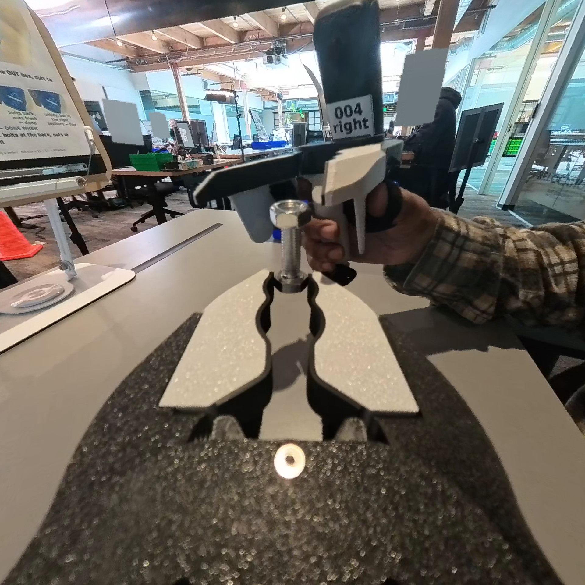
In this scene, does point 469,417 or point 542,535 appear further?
point 542,535

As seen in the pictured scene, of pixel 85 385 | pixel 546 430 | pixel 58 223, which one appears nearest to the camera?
pixel 546 430

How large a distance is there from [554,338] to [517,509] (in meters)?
0.45

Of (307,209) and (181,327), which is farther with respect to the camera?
(307,209)

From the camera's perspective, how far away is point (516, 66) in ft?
12.44

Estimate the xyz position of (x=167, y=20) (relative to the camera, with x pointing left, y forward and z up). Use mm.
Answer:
(1912, 3743, 4142)

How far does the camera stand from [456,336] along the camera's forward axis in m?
0.29

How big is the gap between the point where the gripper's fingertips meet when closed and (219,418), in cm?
9.4

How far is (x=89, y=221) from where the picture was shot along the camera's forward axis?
11.136 ft

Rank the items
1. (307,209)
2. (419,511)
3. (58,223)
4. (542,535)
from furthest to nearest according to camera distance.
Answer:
(58,223) → (542,535) → (307,209) → (419,511)

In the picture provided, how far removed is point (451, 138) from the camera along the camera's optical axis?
159.2 centimetres

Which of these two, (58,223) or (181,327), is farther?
(58,223)

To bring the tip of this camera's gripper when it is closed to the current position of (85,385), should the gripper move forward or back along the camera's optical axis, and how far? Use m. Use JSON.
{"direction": "forward", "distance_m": 0.101}

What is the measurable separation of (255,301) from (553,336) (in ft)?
1.54

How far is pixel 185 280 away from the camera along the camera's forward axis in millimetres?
423

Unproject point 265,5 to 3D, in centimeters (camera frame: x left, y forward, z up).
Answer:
(36.3, 326.6, 381.7)

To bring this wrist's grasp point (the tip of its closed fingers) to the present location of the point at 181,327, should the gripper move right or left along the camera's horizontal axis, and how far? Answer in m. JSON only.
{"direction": "left", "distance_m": 0.039}

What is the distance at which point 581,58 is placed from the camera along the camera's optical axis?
2592 mm

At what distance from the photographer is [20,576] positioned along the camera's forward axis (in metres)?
0.04

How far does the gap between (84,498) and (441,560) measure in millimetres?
64

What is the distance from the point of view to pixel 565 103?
2757 millimetres

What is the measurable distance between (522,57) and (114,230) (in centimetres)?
633.7

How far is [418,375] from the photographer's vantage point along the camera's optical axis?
0.07 m

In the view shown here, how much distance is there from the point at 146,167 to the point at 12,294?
88.81 inches

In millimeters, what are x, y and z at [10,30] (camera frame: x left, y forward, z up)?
(344, 299, 320)

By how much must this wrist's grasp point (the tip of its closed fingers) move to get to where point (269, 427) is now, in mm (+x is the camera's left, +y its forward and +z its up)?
(19, 62, -123)

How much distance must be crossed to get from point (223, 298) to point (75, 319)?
357 mm
